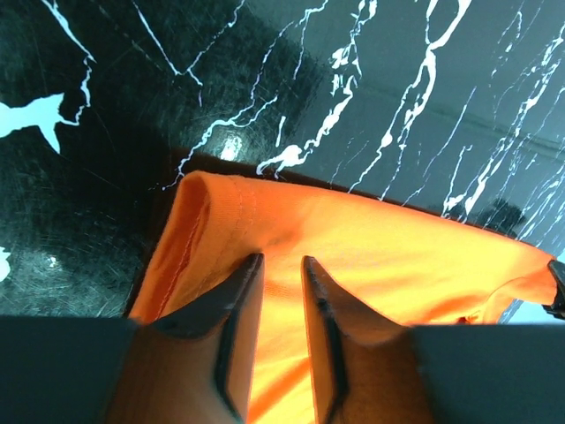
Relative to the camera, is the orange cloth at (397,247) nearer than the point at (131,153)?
no
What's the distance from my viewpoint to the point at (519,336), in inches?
around 1.3 inches
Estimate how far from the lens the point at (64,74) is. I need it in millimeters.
around 80 millimeters
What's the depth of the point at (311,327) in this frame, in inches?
around 4.6 inches
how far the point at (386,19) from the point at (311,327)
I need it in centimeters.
around 11.5 centimeters
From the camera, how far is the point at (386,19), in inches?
around 5.0 inches
